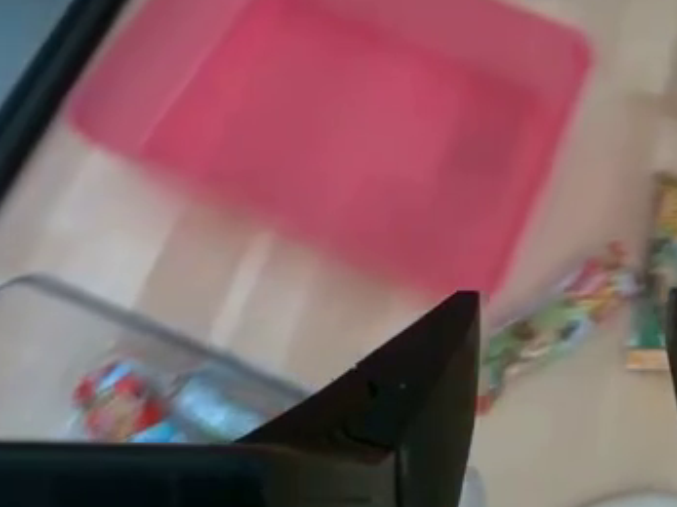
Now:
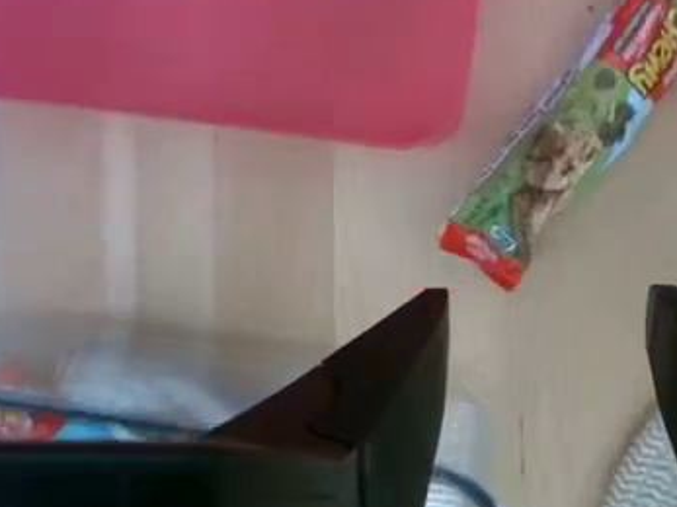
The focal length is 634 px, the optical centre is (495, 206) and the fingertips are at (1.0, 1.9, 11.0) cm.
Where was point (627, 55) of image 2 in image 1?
[580, 294]
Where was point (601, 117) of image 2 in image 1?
[559, 324]
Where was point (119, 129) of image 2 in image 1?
[260, 246]
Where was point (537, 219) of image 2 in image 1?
[510, 372]
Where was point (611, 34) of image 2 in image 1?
[576, 280]
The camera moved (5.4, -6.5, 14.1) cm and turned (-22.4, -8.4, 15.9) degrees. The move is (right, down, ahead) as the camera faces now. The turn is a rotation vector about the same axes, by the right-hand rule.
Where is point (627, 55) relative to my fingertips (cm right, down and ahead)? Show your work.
In image 1: (580, 294)
Lens distortion: small
Without the rotation = (580, 294) rotated by (22.4, 8.4, -15.9) degrees = (668, 1)
Disparity in y = 1 - 55 = -54 px
Pixels from centre = 1 - 206 = -205 px
Depth = (focal length * move down - pixels from centre * move ahead) / disparity = (634 * (-6.5) - (-205) * 14.1) / (-54) = (-4121 - (-2890.5)) / (-54) = -1230.5 / (-54) = 22.8 cm
Right of the camera = (x - centre x) * depth / focal length = (627 - 495) * 22.8 / 634 = 4.7 cm
Down from the camera = (y - centre y) * depth / focal length = (55 - 206) * 22.8 / 634 = -5.4 cm
From the fingertips = (right, down, depth) - fingertips = (4.7, -5.4, 22.8) - (1.0, 1.9, 11.0) = (3.7, -7.3, 11.8) cm
Between the fingers? no
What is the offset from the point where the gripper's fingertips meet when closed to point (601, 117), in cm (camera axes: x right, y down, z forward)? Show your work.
In image 1: (559, 324)
Lens distortion: small
Without the rotation = (559, 324) rotated by (22.4, 8.4, -15.9) degrees = (652, 39)
Disparity in y = 39 - 117 = -78 px
Pixels from centre = 39 - 206 = -167 px
Depth = (focal length * move down - pixels from centre * move ahead) / disparity = (634 * (-6.5) - (-167) * 14.1) / (-78) = (-4121 - (-2354.7)) / (-78) = -1766.3 / (-78) = 22.6 cm
Right of the camera = (x - centre x) * depth / focal length = (601 - 495) * 22.6 / 634 = 3.8 cm
Down from the camera = (y - centre y) * depth / focal length = (117 - 206) * 22.6 / 634 = -3.2 cm
From the fingertips = (right, down, depth) - fingertips = (3.8, -3.2, 22.6) - (1.0, 1.9, 11.0) = (2.8, -5.1, 11.6) cm
Between the fingers? no
